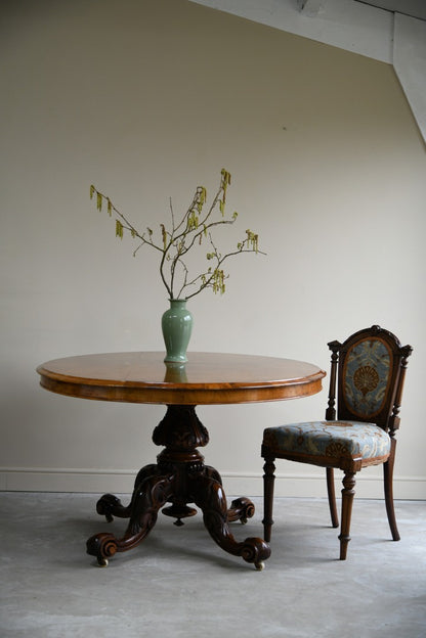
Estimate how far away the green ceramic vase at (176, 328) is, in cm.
311.7
